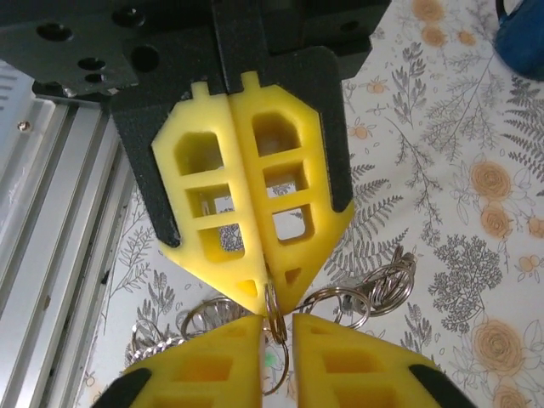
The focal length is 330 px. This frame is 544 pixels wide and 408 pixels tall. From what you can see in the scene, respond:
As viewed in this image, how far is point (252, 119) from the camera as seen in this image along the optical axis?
77mm

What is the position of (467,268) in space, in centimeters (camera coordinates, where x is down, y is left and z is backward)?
(5.5, -16.4, -27.9)

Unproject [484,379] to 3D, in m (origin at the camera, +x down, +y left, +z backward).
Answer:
(0.134, -0.160, -0.250)

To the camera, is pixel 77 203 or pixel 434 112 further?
pixel 434 112

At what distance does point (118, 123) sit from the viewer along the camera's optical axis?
7.6 centimetres

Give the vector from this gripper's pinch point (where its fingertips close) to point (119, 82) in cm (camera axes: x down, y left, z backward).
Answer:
(-7.1, 4.7, -0.4)

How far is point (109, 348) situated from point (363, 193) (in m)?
0.23

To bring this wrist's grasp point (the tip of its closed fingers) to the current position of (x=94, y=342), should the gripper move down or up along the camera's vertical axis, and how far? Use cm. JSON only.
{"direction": "down", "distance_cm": 6.4}

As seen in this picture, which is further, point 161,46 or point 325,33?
point 325,33

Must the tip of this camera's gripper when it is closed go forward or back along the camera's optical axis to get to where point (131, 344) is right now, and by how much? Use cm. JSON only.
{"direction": "forward", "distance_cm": 14.4}

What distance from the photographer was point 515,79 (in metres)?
0.36

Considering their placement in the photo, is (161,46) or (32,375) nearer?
(161,46)

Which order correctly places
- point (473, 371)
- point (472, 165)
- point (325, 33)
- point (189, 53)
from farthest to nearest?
point (472, 165) > point (473, 371) > point (325, 33) > point (189, 53)

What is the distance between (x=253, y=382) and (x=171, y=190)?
46mm

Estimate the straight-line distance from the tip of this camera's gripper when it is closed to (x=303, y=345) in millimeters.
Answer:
23

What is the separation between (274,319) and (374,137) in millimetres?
261

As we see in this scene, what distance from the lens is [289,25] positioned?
0.07 meters

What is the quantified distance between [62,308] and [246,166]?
0.24 metres

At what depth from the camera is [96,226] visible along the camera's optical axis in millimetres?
267

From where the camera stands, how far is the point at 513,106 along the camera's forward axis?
343mm

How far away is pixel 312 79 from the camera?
0.08 meters

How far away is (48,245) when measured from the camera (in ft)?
0.84

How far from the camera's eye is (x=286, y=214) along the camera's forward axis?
281 mm

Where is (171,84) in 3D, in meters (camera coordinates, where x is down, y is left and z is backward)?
(-0.027, 0.024, -0.076)

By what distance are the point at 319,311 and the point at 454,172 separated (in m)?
0.18

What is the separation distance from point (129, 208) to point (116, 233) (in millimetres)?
22

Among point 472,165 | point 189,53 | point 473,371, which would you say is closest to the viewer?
point 189,53
